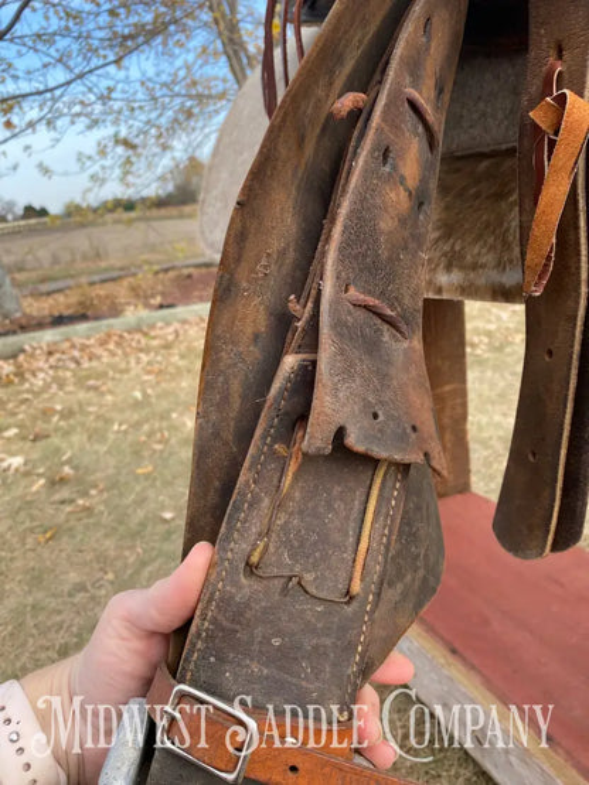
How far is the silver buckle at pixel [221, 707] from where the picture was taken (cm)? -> Its depth is about 39 cm.
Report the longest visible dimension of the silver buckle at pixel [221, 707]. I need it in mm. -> Maybe 45 mm.
